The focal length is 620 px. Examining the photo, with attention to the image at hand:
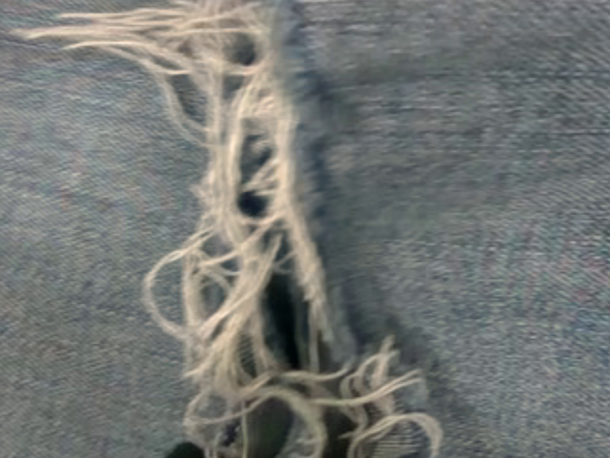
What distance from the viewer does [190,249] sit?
9.2 centimetres

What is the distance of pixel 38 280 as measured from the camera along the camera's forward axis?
0.095 metres

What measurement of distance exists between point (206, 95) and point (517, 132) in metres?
0.044

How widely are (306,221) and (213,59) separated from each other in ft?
0.090

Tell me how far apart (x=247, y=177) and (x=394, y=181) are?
0.021 m

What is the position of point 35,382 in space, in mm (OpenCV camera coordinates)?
(-43, 25, 97)

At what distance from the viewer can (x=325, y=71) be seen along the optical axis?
86 millimetres

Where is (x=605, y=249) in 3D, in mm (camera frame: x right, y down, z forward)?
(41, 3, 85)

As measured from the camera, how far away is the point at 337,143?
8.7 centimetres

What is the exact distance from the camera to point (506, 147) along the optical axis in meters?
0.085

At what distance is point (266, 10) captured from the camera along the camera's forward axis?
0.288ft

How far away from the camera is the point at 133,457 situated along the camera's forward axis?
9.6 centimetres

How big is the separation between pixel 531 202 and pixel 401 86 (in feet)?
0.079

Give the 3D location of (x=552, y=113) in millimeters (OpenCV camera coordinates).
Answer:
(33, -16, 83)

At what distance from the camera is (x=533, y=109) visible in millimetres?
83

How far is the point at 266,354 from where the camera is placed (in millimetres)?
88

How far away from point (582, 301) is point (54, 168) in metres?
0.080
